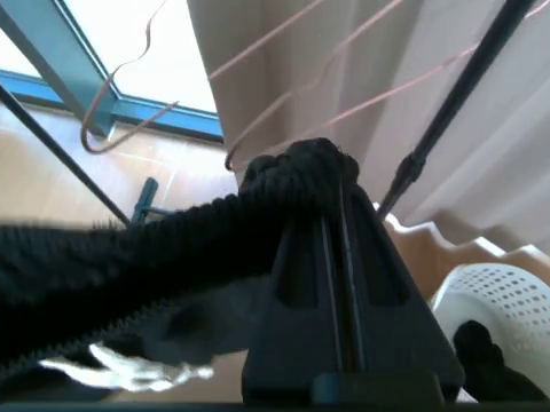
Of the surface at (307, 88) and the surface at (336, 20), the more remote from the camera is the surface at (307, 88).
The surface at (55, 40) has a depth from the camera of 115.6 centimeters.
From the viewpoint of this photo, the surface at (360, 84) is 76.0 centimeters away.
